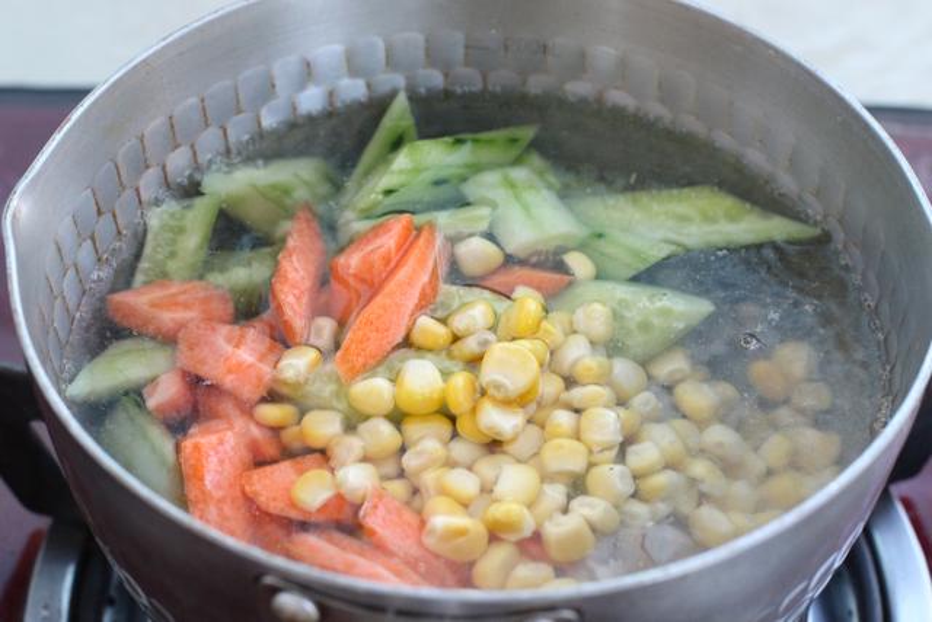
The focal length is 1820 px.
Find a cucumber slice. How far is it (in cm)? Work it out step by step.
Position in the image: (689, 219)
Edges: (570, 207), (817, 230)
Span in pixels = sqrt((817 - 570)**2 + (230 - 207)**2) = 248 px
Real span ~ 5.1 cm
Depth = focal length * real span / span in pixels = 1820 * 5.1 / 248 = 37.4 cm
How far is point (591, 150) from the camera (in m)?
0.389
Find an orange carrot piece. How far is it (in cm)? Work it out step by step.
Position in the image: (392, 308)
Edges: (342, 379), (439, 236)
Span in pixels = sqrt((439 - 342)**2 + (379 - 236)**2) = 173 px
Real span ~ 3.3 cm
Depth = focal length * real span / span in pixels = 1820 * 3.3 / 173 = 34.7 cm
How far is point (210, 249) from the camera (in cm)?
36.8
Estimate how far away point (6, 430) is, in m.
0.336
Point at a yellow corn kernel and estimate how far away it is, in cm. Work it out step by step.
Position in the image: (456, 538)
Edges: (423, 532), (488, 544)
Span in pixels = sqrt((488 - 423)**2 + (544 - 532)**2) = 66 px
Real span ~ 1.1 cm
Depth = focal length * real span / span in pixels = 1820 * 1.1 / 66 = 30.3 cm
